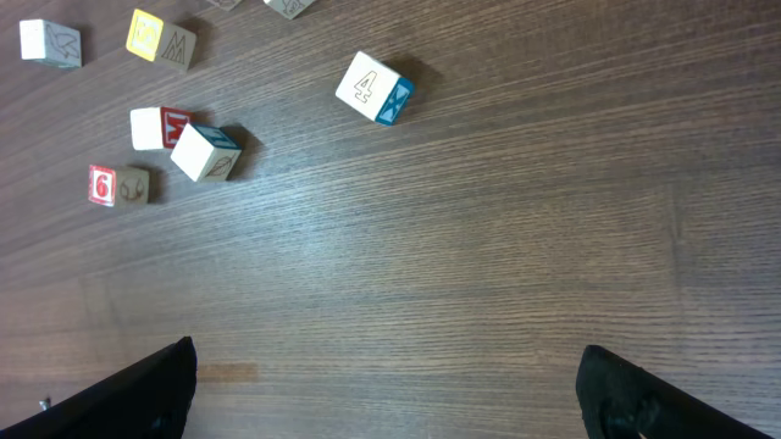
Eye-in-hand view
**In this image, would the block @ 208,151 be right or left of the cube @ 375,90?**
left

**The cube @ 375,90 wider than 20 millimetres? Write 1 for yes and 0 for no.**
1

